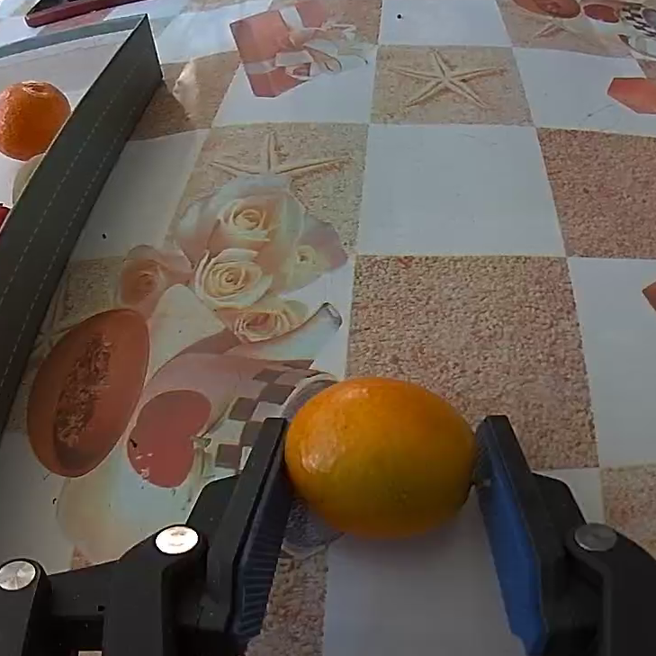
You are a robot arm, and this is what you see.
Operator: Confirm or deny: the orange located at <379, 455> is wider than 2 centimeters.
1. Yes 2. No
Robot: 1.
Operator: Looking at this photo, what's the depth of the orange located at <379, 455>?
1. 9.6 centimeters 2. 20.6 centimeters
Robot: 1.
